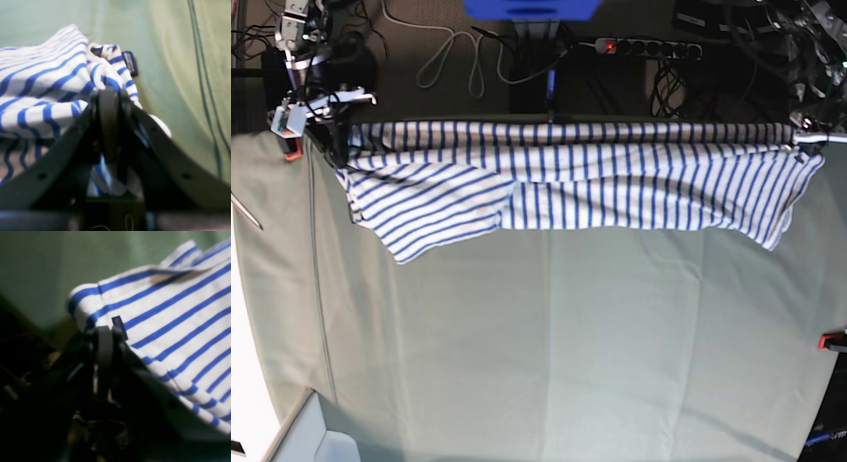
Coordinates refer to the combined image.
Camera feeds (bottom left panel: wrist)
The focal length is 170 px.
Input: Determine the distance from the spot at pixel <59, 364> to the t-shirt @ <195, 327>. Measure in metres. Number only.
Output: 0.153
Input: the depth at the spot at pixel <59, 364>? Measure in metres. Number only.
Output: 0.081
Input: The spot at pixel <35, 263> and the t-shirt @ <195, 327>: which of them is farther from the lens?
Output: t-shirt @ <195, 327>
